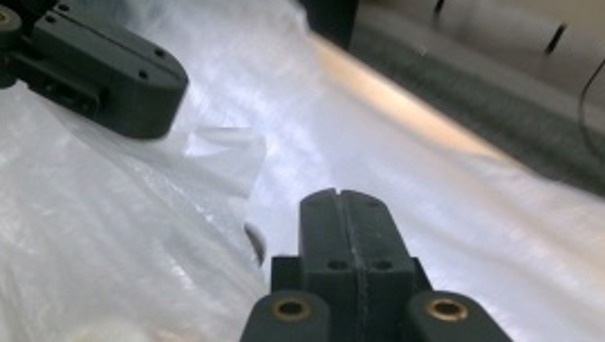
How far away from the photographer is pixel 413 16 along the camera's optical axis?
1759mm

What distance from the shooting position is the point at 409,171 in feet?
1.333

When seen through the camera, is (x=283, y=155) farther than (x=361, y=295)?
Yes

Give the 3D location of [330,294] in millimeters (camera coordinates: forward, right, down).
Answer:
(79, 5, 20)

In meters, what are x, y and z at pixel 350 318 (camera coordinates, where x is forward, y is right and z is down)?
(0.078, 0.008, 0.024)

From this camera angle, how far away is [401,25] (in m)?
1.723

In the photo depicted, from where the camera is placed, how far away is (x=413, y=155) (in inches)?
16.65

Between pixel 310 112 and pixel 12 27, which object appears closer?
pixel 12 27

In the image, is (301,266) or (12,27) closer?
(301,266)

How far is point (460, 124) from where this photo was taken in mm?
1394

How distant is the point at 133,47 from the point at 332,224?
0.297 ft

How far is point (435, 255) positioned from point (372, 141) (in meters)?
0.124

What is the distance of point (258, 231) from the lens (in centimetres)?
36.4

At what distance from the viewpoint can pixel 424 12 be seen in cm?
178.1

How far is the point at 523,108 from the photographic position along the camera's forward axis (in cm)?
143.8

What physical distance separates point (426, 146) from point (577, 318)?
18.5 cm

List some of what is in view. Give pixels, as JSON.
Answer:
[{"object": "clear plastic bag", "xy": [113, 258]}]

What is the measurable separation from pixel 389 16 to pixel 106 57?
5.692 feet
